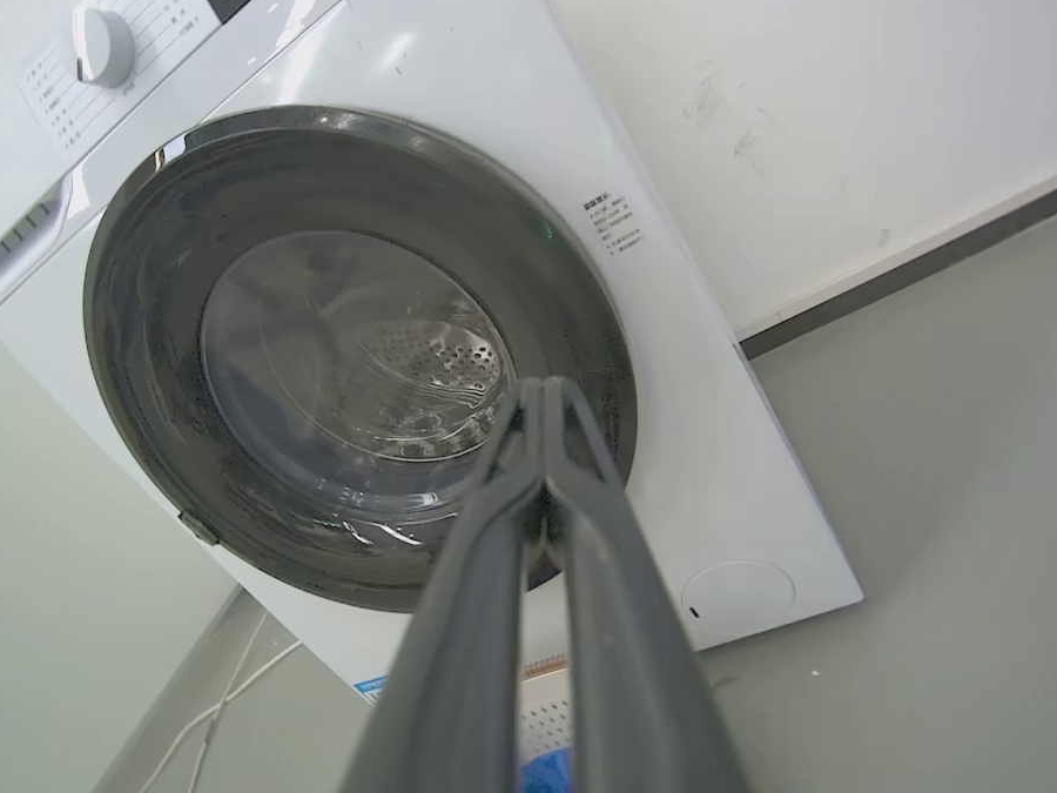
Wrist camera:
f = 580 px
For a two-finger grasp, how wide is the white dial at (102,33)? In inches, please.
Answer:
Probably around 1.6 inches.
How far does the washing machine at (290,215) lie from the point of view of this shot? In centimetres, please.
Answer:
It's about 43.8 centimetres away.
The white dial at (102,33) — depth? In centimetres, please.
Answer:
Estimated at 41.3 centimetres.
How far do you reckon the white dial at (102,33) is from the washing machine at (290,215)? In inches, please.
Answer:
roughly 7.3 inches
